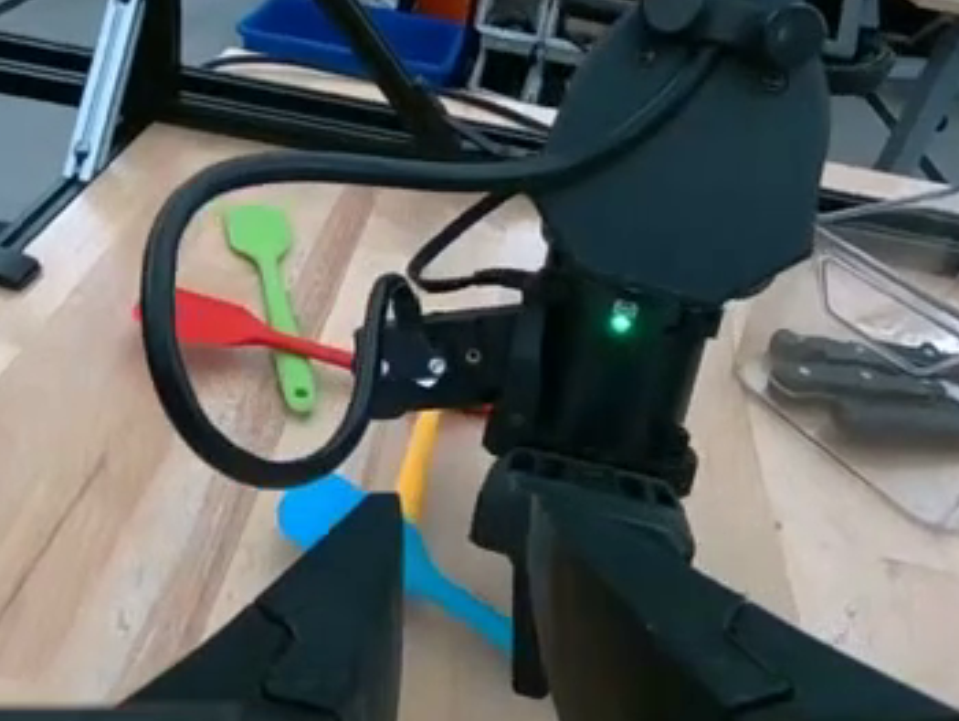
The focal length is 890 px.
To bring the tool in line with the red spatula near (217, 324), nudge it left.
In the gripper's forward direction, the gap from the tips to the red spatula near (217, 324) measures 332 mm.
